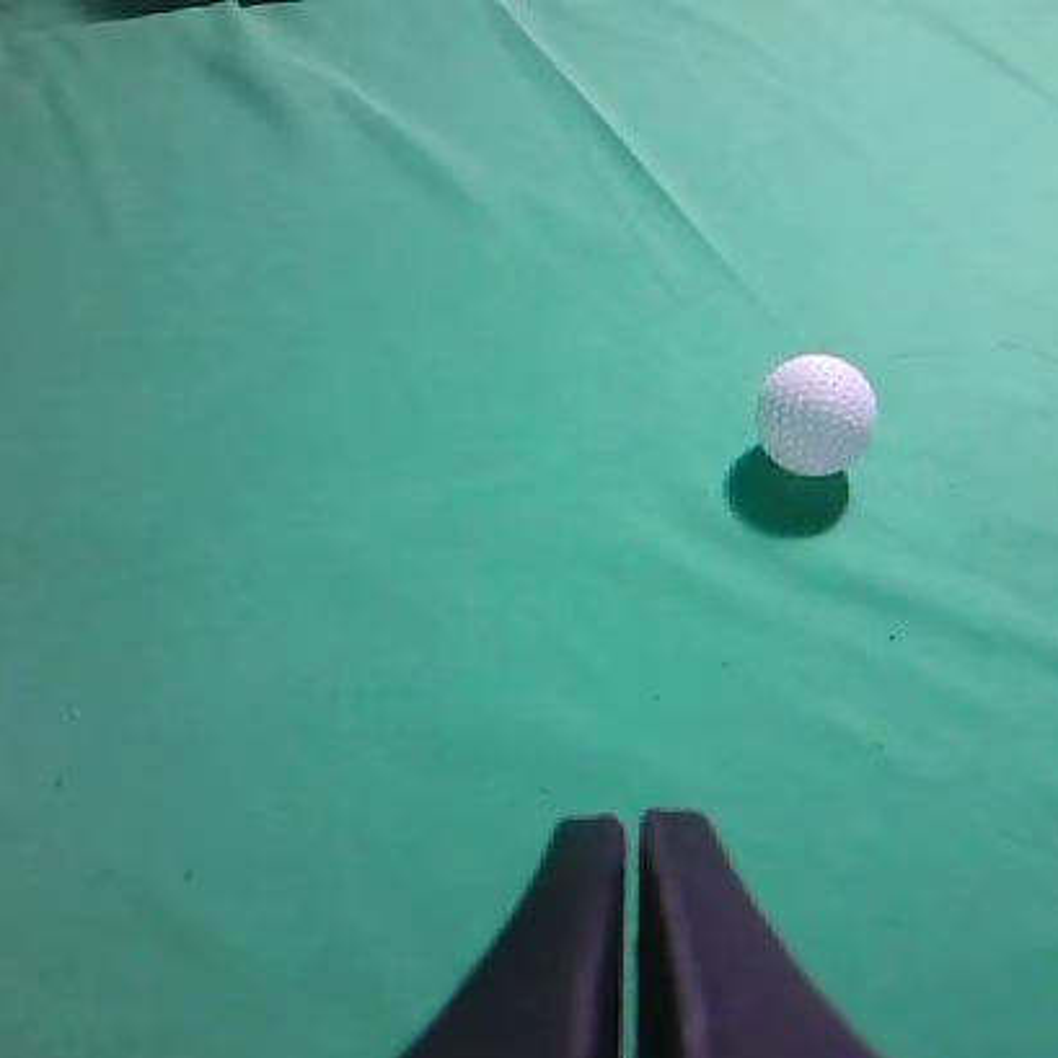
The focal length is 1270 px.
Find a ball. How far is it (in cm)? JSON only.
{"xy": [816, 412], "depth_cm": 40.7}
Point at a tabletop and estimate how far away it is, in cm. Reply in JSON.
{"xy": [306, 386], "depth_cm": 44.6}
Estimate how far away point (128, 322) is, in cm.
46.2
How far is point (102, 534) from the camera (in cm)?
39.2
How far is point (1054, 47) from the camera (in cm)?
68.0
